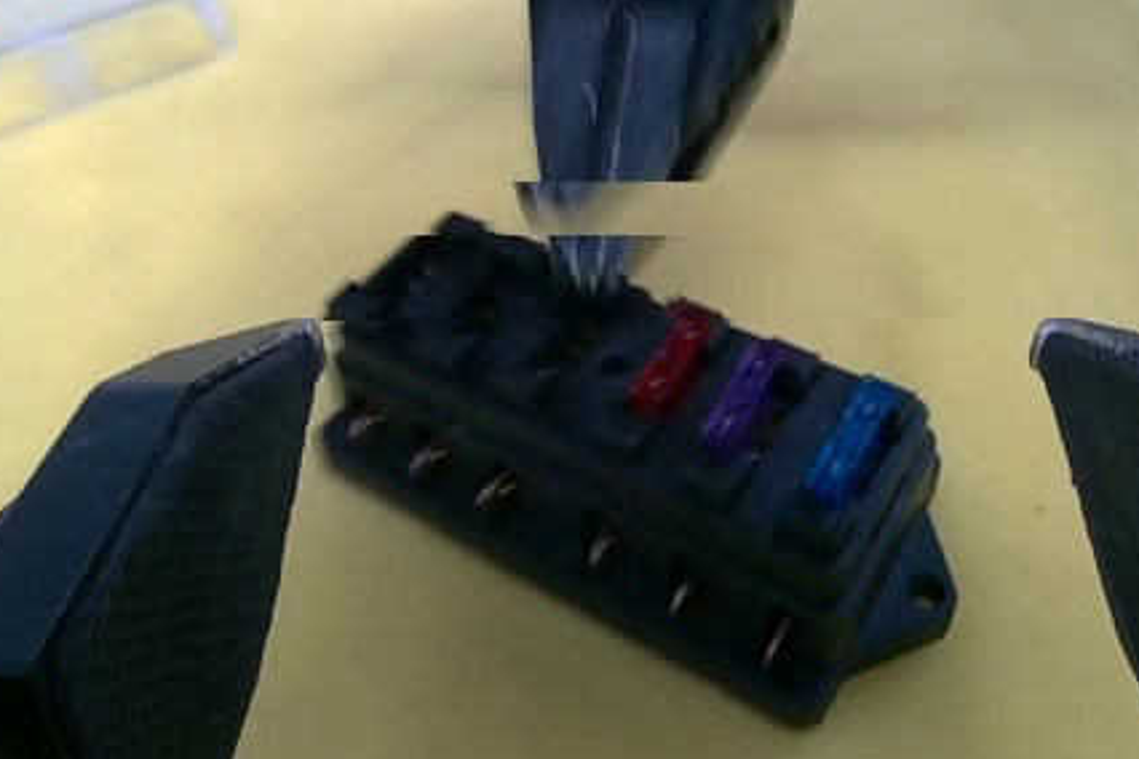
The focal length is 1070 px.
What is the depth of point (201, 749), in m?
0.073
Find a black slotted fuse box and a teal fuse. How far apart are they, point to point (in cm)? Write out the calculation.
Black slotted fuse box: at (683, 474), depth ~ 14.0 cm
Teal fuse: at (838, 469), depth ~ 13.7 cm
Difference in the image plane ~ 2.0 cm
Depth difference = 14.0 - 13.7 = 0.3 cm
Total distance = sqrt(difference in the image plane**2 + depth difference**2) = sqrt(2.0**2 + 0.3**2) = 2.0 cm
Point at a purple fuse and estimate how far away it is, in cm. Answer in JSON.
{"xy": [736, 410], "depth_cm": 14.6}
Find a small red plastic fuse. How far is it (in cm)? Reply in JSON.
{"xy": [677, 356], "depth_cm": 15.4}
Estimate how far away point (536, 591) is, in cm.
16.2
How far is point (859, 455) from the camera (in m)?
0.139
